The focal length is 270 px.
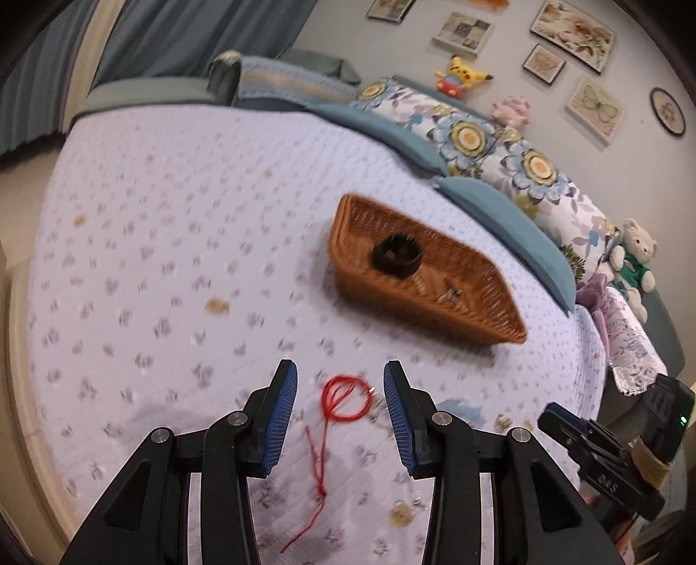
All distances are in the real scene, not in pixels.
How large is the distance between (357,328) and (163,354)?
0.182 meters

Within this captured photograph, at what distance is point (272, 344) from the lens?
0.212 meters

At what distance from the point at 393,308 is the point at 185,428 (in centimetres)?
23.5

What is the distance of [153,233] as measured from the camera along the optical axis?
0.231m

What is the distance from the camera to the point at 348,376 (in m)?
0.220

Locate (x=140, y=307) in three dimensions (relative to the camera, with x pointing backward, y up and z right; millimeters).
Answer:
(-175, -7, -165)

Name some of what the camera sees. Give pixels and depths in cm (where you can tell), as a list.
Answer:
- brown wicker basket (487, 287): 39.9 cm
- white flowered quilt (174, 244): 23.6 cm
- red string bracelet (344, 402)
- black scrunchie (396, 257)

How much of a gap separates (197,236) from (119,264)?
0.094 metres

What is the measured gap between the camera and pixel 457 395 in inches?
10.37

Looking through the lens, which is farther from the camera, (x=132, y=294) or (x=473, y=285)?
(x=473, y=285)

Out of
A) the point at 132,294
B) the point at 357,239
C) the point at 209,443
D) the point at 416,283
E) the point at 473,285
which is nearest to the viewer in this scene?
the point at 209,443

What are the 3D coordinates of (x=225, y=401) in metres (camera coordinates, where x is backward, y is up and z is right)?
(-0.162, -0.071, -0.080)

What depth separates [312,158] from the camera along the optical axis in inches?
22.86

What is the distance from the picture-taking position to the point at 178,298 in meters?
0.199

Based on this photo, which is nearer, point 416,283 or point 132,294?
point 132,294

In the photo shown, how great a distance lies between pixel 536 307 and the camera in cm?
56.7

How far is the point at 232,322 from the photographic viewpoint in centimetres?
20.9

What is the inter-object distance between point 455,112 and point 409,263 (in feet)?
3.432
